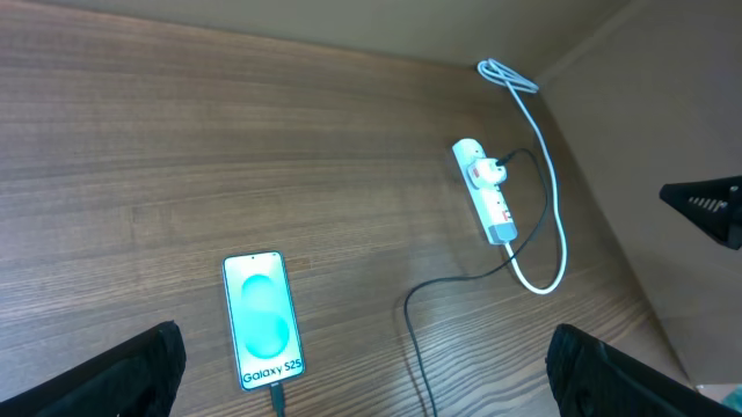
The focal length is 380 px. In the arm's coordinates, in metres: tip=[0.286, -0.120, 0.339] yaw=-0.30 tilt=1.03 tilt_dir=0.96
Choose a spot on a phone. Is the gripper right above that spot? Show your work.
Phone: at (269, 357)
Spot straight below the gripper: (207, 391)
Offset right in the picture ≈ 0.057 m
Offset up in the picture ≈ 0.035 m
Picture right, in the arm's axes = (cos(yaw), sin(yaw)) = (cos(-0.30), sin(-0.30)) = (0.955, -0.296)
Picture up, in the arm's axes = (-sin(yaw), cos(yaw)) = (0.296, 0.955)
Move = offset right × picture right + offset up × picture up = 0.057 × (0.955, -0.296) + 0.035 × (0.296, 0.955) = (0.065, 0.017) m
New position = tip + move = (0.286, -0.120) + (0.065, 0.017) = (0.351, -0.103) m
Length of the move = √(0.065² + 0.017²) = 0.067 m
Lined up (within 0.02 m)? 0.067 ≥ 0.02, so no
